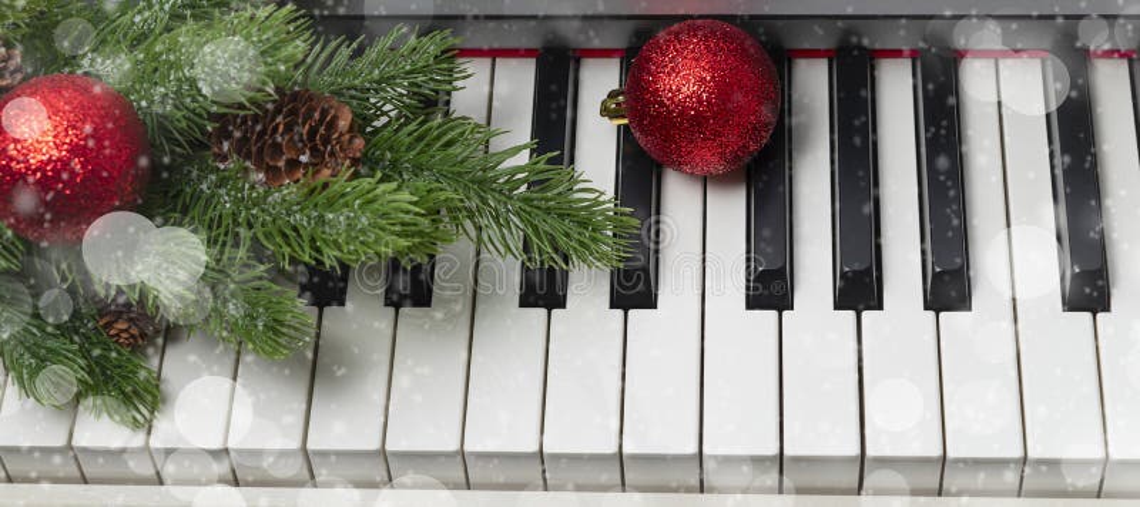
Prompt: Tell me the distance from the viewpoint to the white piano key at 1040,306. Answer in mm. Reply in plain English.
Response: Roughly 578 mm.

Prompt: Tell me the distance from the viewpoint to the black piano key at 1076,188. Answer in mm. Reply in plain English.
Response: Roughly 590 mm.

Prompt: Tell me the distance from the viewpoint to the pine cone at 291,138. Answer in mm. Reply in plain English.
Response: Roughly 520 mm.

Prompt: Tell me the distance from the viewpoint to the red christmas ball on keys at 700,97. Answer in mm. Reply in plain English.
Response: Roughly 566 mm.

